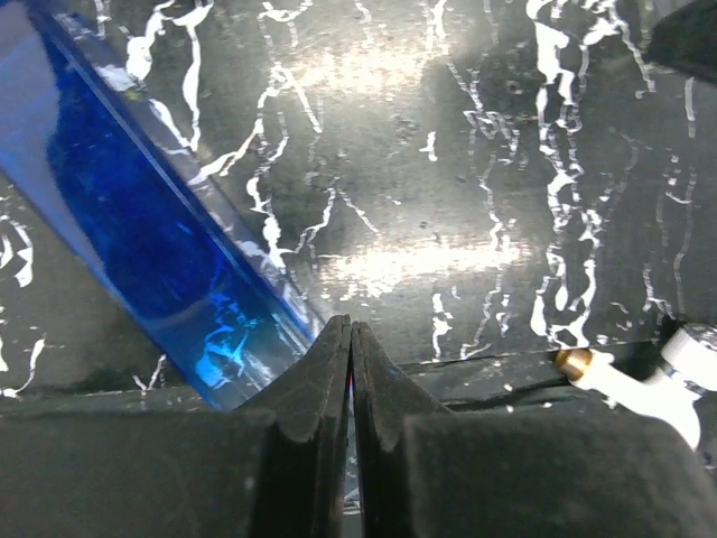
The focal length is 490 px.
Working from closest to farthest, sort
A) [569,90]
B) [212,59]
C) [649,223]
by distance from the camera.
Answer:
[212,59] → [569,90] → [649,223]

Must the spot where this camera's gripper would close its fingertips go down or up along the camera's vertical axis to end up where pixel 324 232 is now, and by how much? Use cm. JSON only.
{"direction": "up", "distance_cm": 4.0}

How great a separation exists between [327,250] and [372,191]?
0.139 ft

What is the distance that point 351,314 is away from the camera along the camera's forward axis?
29.2cm

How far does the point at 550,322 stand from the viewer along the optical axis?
1.009 ft

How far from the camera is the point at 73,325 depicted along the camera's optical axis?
0.900 ft

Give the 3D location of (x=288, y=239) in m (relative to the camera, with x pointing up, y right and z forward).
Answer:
(0.017, -0.040, 0.277)

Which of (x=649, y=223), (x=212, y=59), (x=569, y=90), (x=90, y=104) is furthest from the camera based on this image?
(x=649, y=223)

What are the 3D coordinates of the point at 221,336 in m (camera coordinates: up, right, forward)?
(-0.040, -0.080, 0.283)

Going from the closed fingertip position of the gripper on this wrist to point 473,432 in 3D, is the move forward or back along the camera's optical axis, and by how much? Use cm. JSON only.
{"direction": "back", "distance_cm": 11.6}

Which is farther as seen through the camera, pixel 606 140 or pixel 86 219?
pixel 606 140

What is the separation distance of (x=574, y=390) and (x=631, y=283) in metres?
0.081

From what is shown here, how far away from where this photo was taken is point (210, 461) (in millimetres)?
32

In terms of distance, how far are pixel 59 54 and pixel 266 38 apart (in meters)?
0.100

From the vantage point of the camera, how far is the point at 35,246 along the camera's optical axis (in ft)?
0.861

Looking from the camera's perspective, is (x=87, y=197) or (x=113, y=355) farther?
(x=113, y=355)

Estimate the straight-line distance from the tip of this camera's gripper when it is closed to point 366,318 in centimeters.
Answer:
14.5

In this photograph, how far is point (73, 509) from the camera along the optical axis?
0.030 m

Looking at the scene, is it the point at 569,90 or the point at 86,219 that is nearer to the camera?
the point at 86,219

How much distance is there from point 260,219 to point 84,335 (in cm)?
12.3

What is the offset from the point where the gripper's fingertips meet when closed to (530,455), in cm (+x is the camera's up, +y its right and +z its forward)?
(0.7, 1.4, -11.7)

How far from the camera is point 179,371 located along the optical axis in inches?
11.25

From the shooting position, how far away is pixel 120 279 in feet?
0.858

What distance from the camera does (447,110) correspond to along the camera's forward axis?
270mm

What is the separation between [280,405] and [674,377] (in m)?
0.316

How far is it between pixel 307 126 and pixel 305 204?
0.043 m

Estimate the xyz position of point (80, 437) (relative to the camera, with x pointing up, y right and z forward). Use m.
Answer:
(-0.012, -0.019, 0.033)
